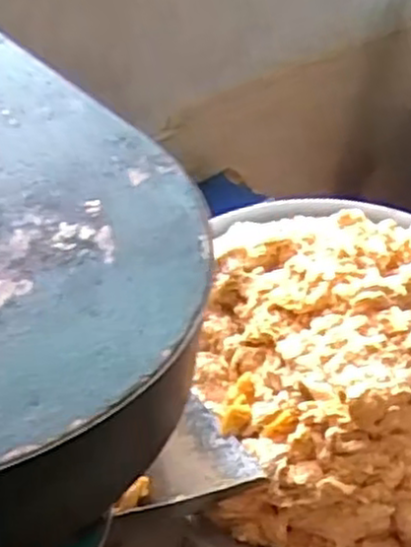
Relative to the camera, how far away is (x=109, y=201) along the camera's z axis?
39.9 centimetres

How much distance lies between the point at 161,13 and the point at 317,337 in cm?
94.2

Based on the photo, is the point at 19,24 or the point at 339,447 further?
the point at 19,24

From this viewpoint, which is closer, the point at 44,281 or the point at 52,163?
the point at 44,281

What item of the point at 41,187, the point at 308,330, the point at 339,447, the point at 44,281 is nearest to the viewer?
the point at 44,281

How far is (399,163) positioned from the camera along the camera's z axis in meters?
1.717

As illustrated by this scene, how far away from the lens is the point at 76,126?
1.448ft

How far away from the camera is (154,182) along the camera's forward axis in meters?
0.411

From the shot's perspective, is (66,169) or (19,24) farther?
(19,24)

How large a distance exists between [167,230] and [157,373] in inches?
3.74

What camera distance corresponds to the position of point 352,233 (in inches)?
26.58

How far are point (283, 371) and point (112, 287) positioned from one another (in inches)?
11.46

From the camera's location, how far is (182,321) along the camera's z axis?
33.6 cm

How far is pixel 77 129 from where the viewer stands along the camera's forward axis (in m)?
0.439

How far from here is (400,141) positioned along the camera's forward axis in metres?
1.682

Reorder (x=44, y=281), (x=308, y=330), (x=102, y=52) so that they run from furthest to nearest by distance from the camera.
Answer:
(x=102, y=52) → (x=308, y=330) → (x=44, y=281)

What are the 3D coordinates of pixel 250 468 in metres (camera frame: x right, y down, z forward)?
(0.036, 0.155, 0.582)

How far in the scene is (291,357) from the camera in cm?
60.6

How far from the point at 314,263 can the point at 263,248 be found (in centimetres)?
5.5

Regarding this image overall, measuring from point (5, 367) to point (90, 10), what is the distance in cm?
108.4

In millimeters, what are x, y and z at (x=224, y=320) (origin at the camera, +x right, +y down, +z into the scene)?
(18, 43, 672)

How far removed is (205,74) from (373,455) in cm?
118.1

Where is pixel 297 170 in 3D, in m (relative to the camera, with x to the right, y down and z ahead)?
(0.198, -0.218, 1.589)
